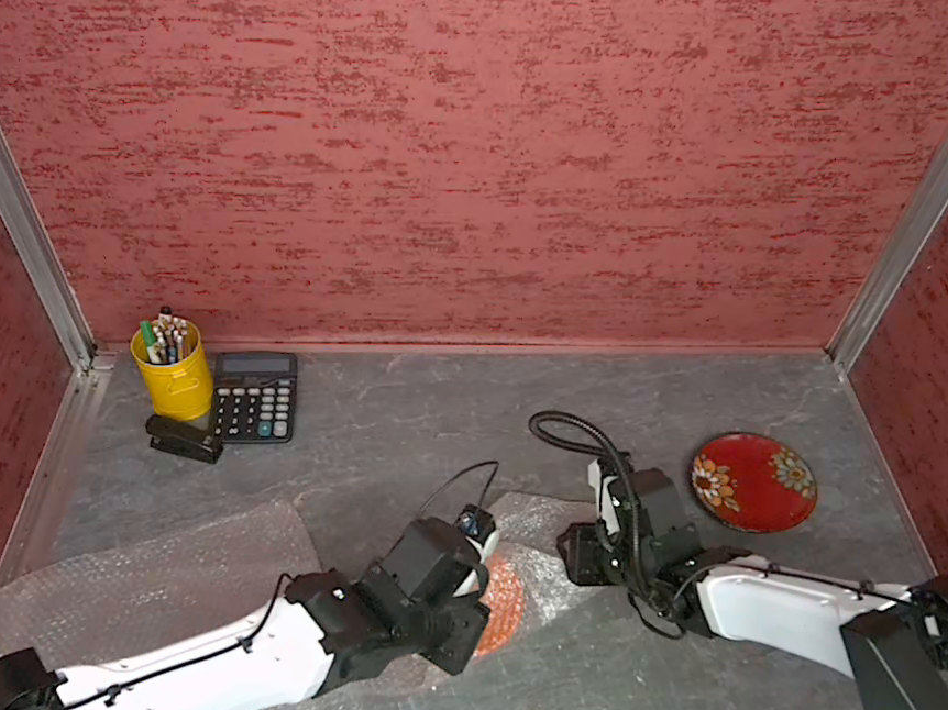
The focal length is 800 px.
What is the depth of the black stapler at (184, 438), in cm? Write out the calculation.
Opposite edges: (146, 425), (222, 452)
Physical size ≈ 11.6 cm
Size in pixels = √((222 - 146)² + (452 - 425)²) = 81 px
Distance from the camera = focal length × physical size / size in pixels = 800 × 11.6 / 81 = 114.6 cm
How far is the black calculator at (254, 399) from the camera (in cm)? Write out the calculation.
Opposite edges: (209, 399), (298, 399)
Physical size ≈ 12.8 cm
Size in pixels = 298 - 209 = 89 px
Distance from the camera = focal length × physical size / size in pixels = 800 × 12.8 / 89 = 115.1 cm
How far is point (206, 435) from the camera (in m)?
1.095
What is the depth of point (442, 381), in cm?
120.2
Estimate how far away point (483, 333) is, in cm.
125.7
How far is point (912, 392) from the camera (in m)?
1.111
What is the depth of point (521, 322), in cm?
122.8
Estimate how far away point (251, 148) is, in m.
0.999
